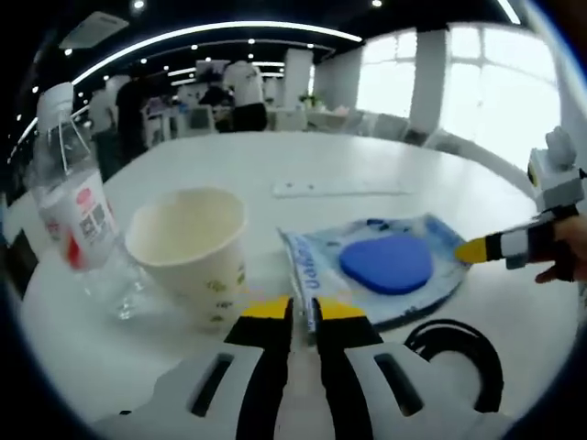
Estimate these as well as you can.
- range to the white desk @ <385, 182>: 37 cm
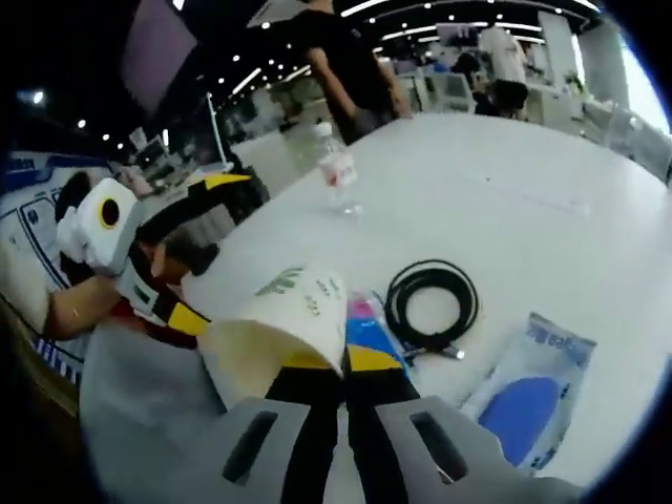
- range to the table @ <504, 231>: 27 cm
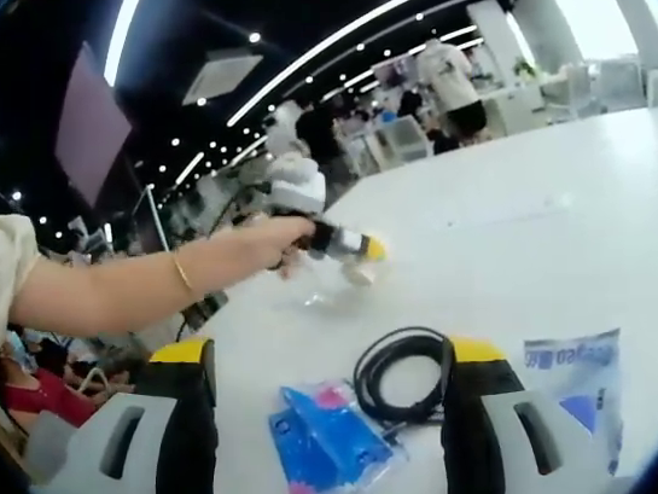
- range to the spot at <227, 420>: 26 cm
